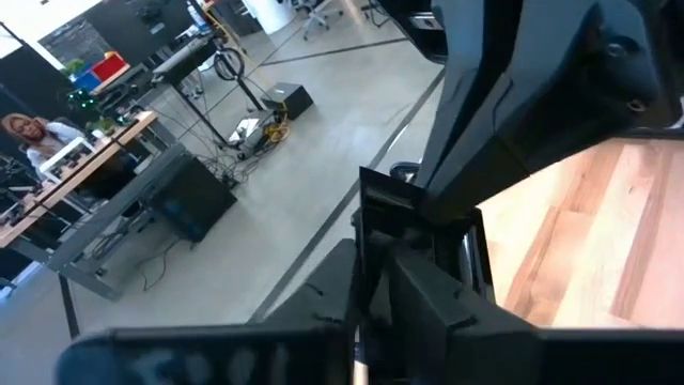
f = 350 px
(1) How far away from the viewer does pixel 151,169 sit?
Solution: Around 100.8 inches.
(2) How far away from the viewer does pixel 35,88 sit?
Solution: Around 115.4 inches.
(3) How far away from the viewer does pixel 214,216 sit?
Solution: Around 107.4 inches.
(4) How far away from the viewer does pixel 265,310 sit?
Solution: Around 73.2 inches.
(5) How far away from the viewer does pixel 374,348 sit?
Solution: Around 3.7 inches.
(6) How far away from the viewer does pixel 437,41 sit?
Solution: Around 7.3 inches.
